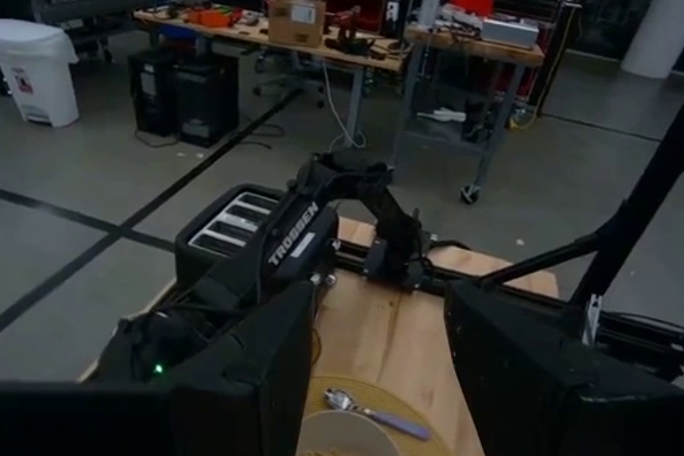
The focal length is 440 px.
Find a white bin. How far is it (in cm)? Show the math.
Position in the image: (30, 46)
Edges: (8, 83), (73, 50)
Apparent size = √((73 - 8)² + (83 - 50)²) = 73 px
Physical size ≈ 44.4 cm
Distance = focal length × physical size / apparent size = 440 × 44.4 / 73 = 267.6 cm
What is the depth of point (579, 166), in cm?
361.7
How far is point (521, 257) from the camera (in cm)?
245.7
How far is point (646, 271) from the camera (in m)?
2.590
